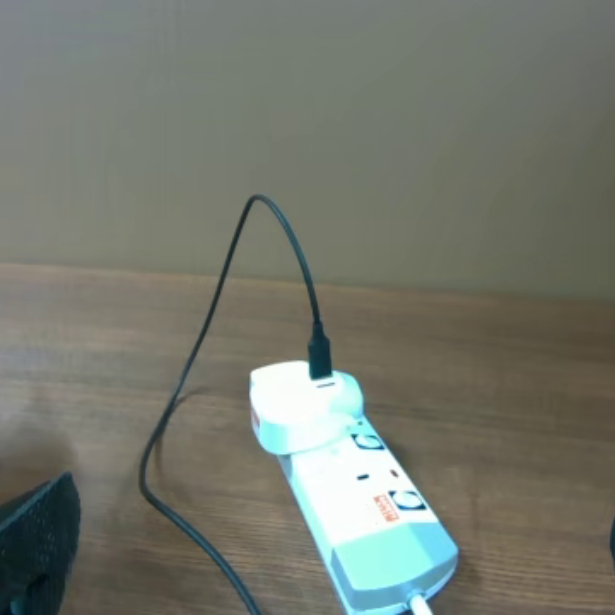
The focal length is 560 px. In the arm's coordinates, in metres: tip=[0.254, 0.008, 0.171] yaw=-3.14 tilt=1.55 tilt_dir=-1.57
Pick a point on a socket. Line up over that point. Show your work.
Socket: pixel (356, 501)
Where the gripper would land: below the image
Offset right in the image ≈ 0.012 m
Offset up in the image ≈ 0.161 m
Image right, in the arm's axes = (cos(yaw), sin(yaw)) = (cos(-3.14), sin(-3.14)) = (-1.000, -0.002)
Image up, in the arm's axes = (-sin(yaw), cos(yaw)) = (0.002, -1.000)
Move = offset right × image right + offset up × image up = 0.012 × (-1.000, -0.002) + 0.161 × (0.002, -1.000) = (-0.012, -0.161) m
Target = tip + move = (0.254, 0.008) + (-0.012, -0.161) = (0.242, -0.153) m
Distance to move = √((-0.012)² + (-0.161)²) = 0.161 m
Lined up before the move (within 0.02 m)? 0.161 ≥ 0.02, so no
